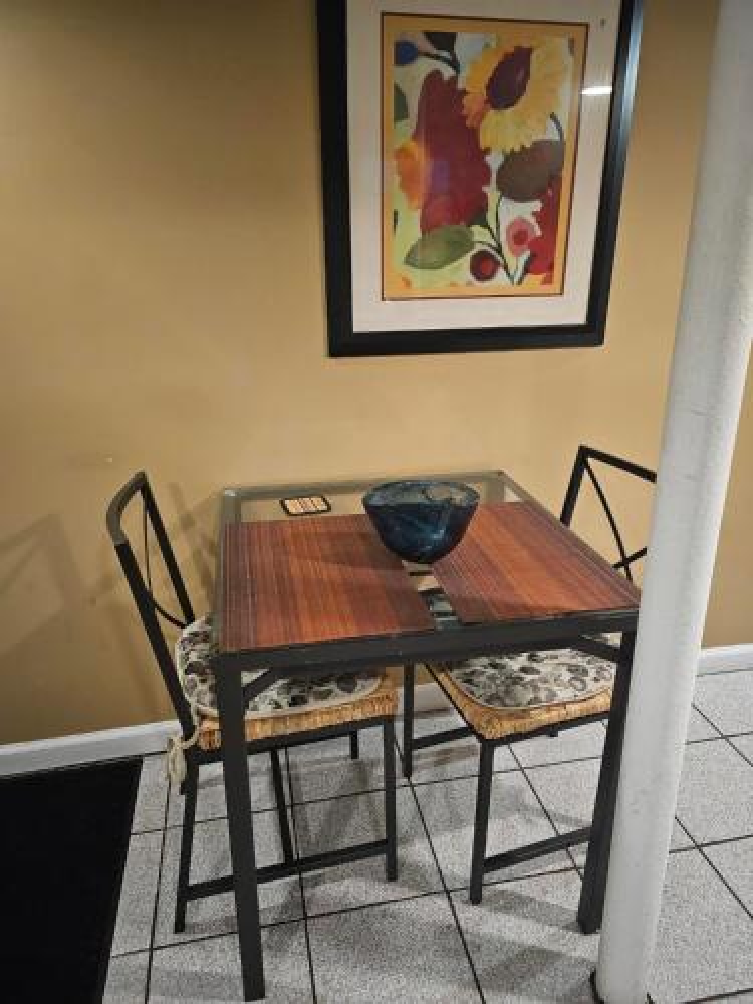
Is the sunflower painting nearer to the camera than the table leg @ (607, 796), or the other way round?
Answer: The table leg.
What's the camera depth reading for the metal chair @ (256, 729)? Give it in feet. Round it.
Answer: ~5 feet.
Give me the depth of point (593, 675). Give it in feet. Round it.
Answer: ~6 feet.
